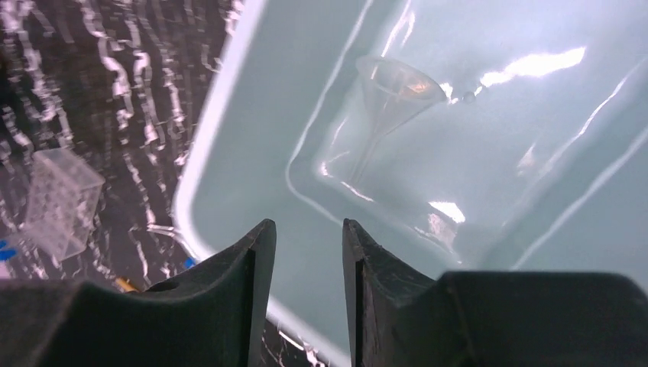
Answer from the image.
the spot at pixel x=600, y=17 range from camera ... 20.3 cm.
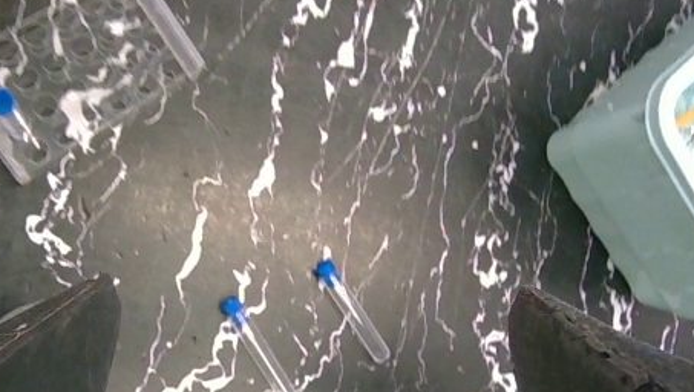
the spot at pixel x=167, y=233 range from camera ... 43.0 cm.
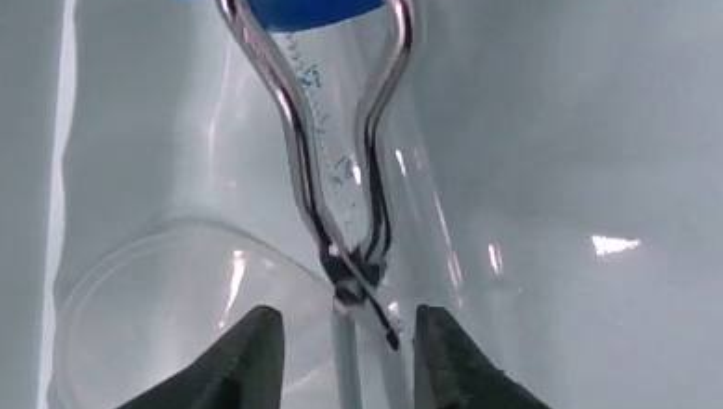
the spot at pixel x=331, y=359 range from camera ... 19.8 cm.
